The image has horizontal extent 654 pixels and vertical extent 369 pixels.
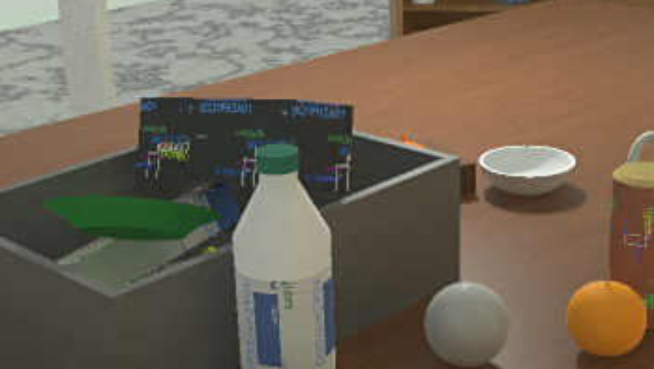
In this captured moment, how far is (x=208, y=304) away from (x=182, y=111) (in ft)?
0.783

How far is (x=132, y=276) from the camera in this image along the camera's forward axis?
107.0cm

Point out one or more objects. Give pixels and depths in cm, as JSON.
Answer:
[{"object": "ball", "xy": [467, 324], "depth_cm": 96.0}, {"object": "bottle", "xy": [282, 289], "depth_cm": 86.6}]

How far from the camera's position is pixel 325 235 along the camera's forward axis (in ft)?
2.879

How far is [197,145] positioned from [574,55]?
95.6 centimetres

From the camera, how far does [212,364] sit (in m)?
0.943

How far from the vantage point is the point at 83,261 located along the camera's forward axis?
3.404ft

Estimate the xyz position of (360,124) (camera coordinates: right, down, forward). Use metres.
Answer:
(0.043, -0.077, 1.613)

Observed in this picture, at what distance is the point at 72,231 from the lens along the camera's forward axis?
1132 millimetres

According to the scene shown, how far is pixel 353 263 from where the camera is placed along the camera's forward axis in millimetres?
1036

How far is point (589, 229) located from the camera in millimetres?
1255

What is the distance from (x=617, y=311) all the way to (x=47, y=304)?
0.436 meters

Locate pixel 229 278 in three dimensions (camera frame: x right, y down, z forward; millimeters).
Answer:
(-73, 70, 936)

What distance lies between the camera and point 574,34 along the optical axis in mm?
2019
